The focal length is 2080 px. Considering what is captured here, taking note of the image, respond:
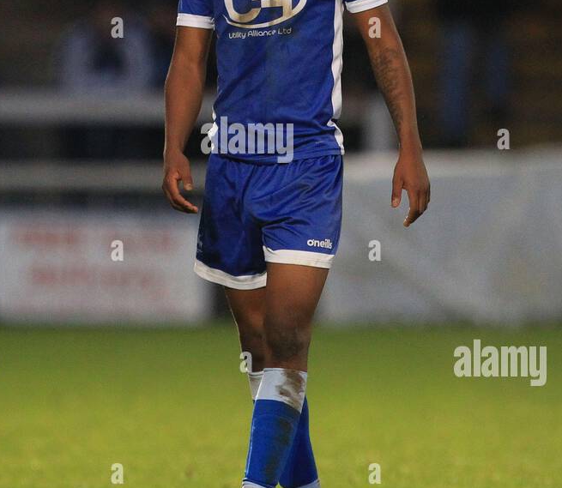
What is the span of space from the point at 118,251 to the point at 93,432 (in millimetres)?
5144

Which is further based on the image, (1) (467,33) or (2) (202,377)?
(1) (467,33)

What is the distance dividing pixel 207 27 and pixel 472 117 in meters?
8.86

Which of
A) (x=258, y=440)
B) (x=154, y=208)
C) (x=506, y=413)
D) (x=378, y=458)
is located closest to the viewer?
(x=258, y=440)

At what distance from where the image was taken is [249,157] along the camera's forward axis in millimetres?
6233

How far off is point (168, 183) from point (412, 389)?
4774mm

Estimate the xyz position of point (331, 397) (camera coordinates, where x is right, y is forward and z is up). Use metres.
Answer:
(0.25, 10.48, -0.77)

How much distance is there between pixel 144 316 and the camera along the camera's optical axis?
14360 millimetres

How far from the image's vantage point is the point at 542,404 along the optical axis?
33.7 feet

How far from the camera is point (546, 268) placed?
13.8 meters

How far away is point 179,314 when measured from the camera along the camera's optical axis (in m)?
14.4

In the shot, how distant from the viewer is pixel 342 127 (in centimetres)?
1487

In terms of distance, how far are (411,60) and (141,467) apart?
7.91m

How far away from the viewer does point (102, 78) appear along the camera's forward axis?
14764 mm

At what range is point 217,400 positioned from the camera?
1038 cm

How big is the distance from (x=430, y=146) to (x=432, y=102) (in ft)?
2.95

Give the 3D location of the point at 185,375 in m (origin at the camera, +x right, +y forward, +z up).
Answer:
(-0.53, 11.51, -0.73)

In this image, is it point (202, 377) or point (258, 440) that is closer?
point (258, 440)

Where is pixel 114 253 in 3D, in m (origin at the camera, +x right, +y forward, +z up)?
(-1.15, 14.35, -0.07)

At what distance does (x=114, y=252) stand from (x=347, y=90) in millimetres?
1982

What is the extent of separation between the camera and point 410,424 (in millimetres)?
9494

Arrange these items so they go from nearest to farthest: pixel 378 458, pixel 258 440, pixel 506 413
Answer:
1. pixel 258 440
2. pixel 378 458
3. pixel 506 413

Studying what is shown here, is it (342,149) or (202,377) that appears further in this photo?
(202,377)
